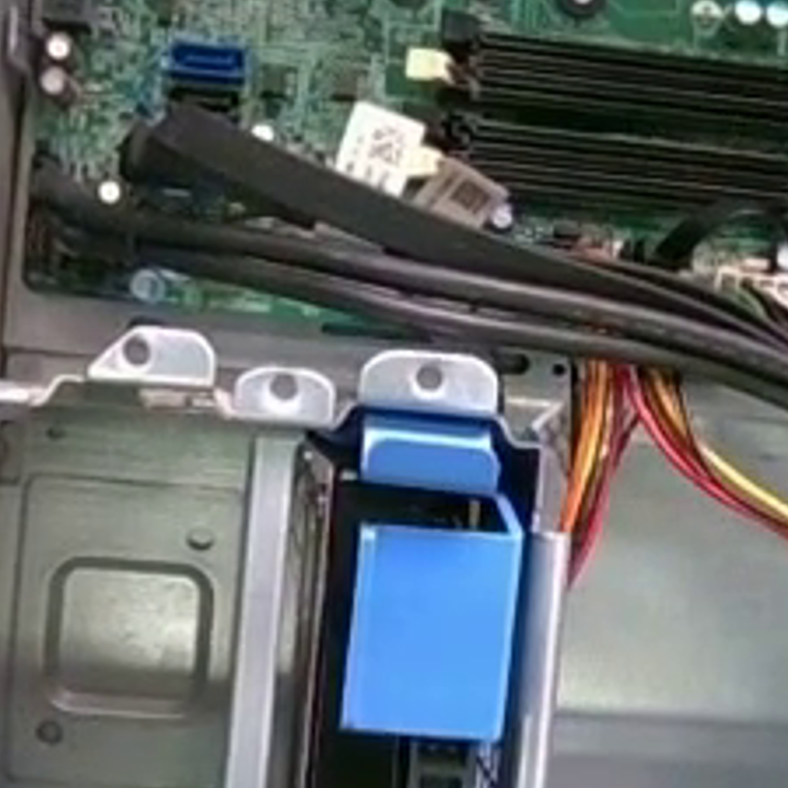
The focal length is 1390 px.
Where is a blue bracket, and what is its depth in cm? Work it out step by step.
Pixel: (436, 593)
Edges: (426, 738), (446, 417)
Apparent span = sqrt((446 - 426)^2 + (738 - 417)^2) = 322 px
True span: about 4.0 cm
Depth = focal length * true span / apparent span = 1390 * 4.0 / 322 = 17.3 cm
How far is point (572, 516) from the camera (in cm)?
25.9
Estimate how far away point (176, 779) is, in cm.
32.3
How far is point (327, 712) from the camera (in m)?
0.18
